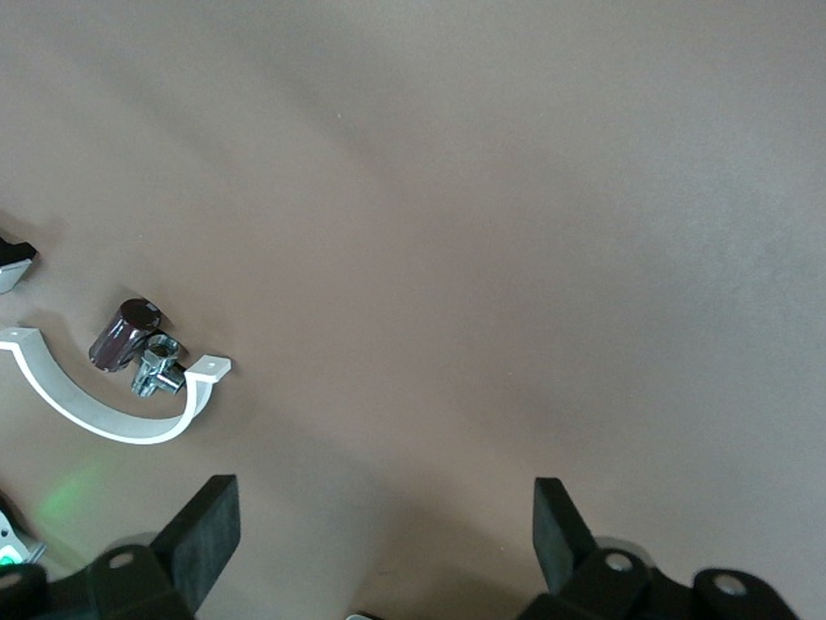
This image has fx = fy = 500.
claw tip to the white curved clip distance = 39.4 cm
